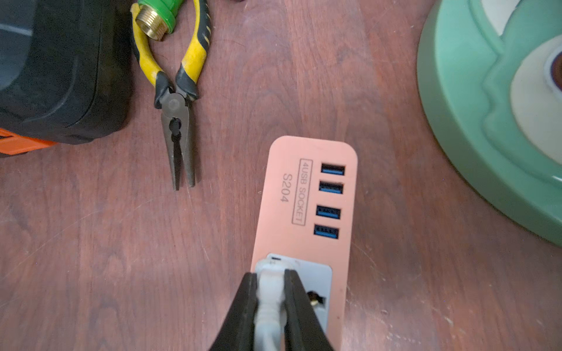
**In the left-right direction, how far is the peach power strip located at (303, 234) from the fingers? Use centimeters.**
Seen from the wrist camera, the peach power strip located at (303, 234) is offset from the fingertips by 1.5 centimeters right.

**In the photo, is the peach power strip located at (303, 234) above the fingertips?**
Yes.

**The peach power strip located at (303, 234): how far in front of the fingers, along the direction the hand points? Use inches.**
Only counting the approach direction, the peach power strip located at (303, 234) is forward of the fingertip plane by 0.5 inches.

